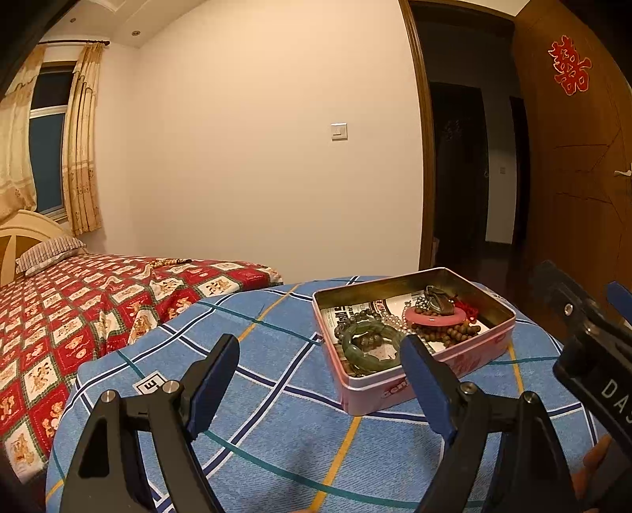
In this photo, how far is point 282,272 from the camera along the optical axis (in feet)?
5.095

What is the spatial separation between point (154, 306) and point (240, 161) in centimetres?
125.2

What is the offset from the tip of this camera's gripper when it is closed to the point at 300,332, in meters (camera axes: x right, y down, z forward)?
(-0.022, 0.039, 0.160)

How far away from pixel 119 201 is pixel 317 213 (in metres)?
1.873

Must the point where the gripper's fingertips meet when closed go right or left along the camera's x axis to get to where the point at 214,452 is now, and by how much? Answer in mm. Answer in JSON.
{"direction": "left", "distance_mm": 81}

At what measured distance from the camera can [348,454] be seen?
0.141 meters

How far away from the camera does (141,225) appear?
177.4 centimetres

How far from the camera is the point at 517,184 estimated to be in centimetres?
208.6

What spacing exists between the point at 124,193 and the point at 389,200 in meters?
2.274

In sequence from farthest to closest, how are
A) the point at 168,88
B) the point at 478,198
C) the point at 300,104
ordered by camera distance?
1. the point at 478,198
2. the point at 168,88
3. the point at 300,104

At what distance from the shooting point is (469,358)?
18.5 cm

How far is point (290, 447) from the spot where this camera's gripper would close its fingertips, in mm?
102

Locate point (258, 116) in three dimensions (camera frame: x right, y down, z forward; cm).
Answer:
(-36.6, -93.6, 121.1)

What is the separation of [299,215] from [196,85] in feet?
4.227

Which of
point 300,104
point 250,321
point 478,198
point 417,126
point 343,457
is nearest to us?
point 343,457

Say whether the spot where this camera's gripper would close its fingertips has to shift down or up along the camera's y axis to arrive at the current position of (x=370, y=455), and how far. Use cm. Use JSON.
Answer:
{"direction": "down", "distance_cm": 9.9}

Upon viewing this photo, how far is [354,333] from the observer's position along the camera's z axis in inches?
9.51

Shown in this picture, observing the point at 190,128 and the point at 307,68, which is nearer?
the point at 307,68

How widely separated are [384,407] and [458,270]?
233.2 centimetres

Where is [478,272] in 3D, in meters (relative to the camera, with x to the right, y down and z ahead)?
(1.570, 0.000, 2.022)

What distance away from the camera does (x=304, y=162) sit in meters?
1.260

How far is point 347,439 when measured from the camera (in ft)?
0.510

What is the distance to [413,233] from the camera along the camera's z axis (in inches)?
49.20

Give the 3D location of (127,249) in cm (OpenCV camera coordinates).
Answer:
(-183.5, -22.0, 179.7)

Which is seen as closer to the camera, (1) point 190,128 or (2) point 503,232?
(1) point 190,128

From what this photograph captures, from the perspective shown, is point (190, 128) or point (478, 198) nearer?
point (190, 128)

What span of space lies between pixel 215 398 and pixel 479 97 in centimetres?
339.3
